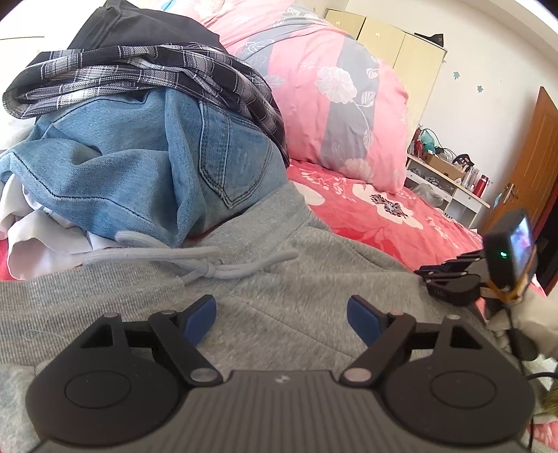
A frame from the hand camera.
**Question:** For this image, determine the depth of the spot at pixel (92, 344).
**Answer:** Approximately 6.9 centimeters.

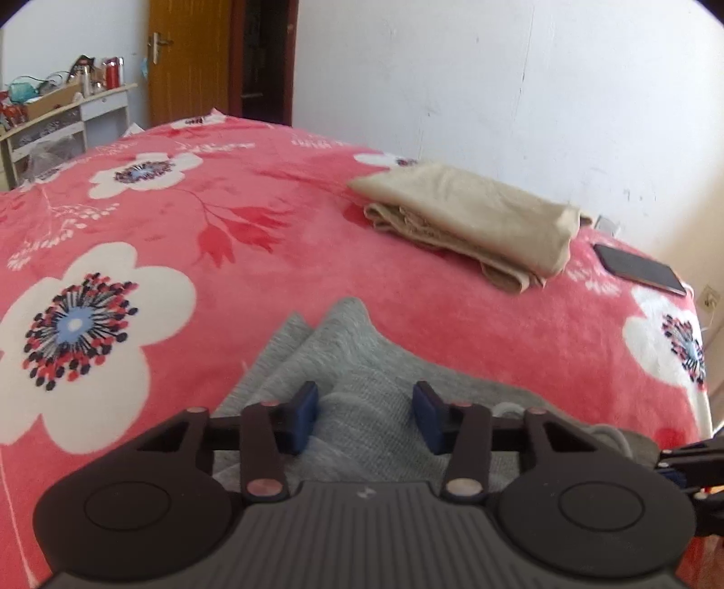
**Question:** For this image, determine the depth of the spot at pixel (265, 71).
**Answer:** Approximately 227.9 centimeters.

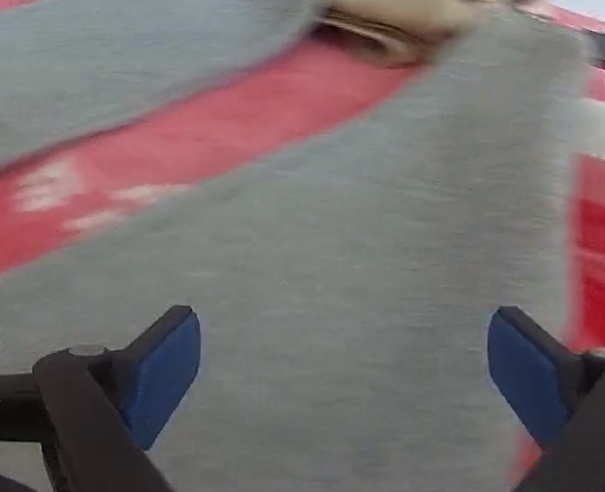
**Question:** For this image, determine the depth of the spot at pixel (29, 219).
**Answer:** Approximately 29.9 centimeters.

